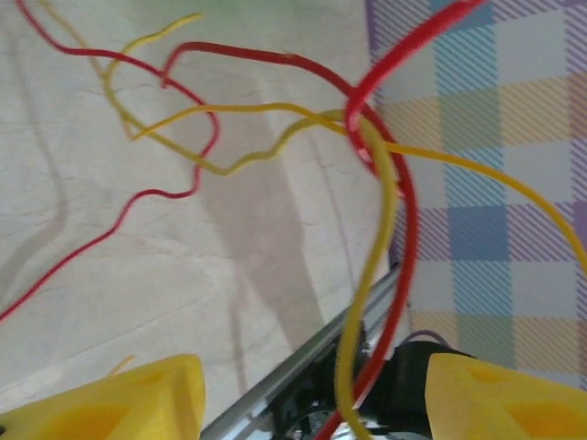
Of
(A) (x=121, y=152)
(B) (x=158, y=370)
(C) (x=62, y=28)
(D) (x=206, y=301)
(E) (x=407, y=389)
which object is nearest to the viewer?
(B) (x=158, y=370)

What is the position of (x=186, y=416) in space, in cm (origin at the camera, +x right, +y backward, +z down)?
(-2.0, -8.4, 3.6)

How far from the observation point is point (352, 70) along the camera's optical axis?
22.63 inches

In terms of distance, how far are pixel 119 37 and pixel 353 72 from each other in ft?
1.22

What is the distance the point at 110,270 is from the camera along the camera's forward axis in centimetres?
26.1

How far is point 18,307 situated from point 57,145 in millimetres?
83

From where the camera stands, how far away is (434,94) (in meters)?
0.67

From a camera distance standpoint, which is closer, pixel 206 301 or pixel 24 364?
pixel 24 364

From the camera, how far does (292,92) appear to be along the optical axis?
1.448ft

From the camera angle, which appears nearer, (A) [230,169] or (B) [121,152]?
(B) [121,152]

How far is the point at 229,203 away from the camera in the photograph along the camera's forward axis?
0.35m

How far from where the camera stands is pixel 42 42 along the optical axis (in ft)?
0.75

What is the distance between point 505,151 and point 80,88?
22.83 inches

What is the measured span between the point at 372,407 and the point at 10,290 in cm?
32.2

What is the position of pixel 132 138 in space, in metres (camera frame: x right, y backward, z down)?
(-0.099, -0.277, -0.050)

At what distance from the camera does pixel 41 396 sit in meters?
0.23

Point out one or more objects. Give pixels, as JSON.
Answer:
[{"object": "yellow wire", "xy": [370, 265]}]

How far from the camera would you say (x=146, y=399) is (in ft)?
0.24
